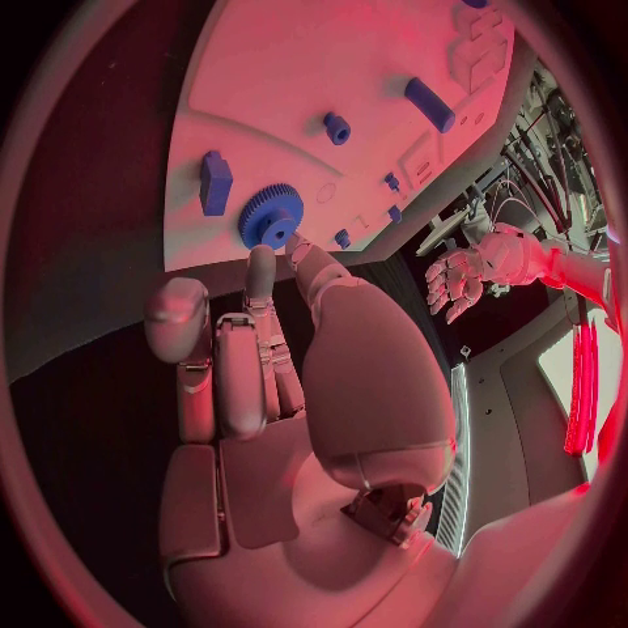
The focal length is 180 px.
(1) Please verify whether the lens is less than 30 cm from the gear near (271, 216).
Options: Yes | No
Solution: Yes
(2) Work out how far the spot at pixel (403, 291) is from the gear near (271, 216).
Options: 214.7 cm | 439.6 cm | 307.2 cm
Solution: 214.7 cm
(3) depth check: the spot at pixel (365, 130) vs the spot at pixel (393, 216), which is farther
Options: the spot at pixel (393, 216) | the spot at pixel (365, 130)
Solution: the spot at pixel (393, 216)
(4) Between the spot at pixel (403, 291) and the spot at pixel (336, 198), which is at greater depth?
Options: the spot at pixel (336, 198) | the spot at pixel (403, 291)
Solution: the spot at pixel (403, 291)
